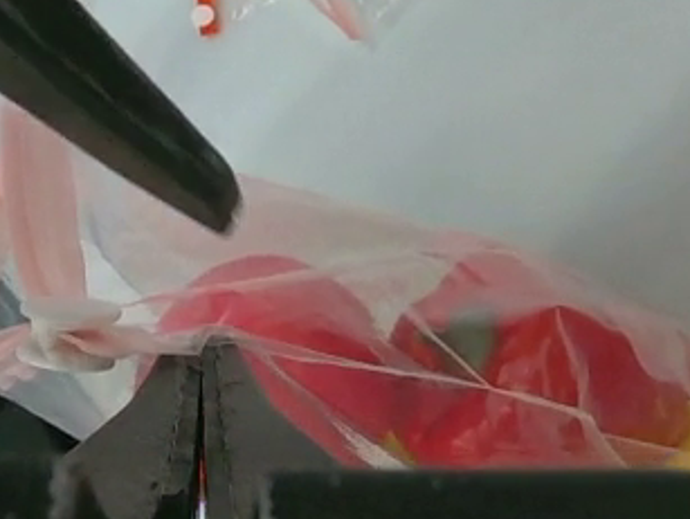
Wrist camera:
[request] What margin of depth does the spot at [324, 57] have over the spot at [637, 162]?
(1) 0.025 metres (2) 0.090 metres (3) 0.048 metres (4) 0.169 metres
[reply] 2
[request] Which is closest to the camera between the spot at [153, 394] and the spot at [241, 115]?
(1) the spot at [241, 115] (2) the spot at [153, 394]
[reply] 2
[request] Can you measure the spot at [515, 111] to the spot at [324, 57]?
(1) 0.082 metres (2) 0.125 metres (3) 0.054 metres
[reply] 2
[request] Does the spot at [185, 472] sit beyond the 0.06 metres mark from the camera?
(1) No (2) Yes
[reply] 2
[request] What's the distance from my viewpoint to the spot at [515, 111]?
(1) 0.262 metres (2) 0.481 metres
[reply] 2
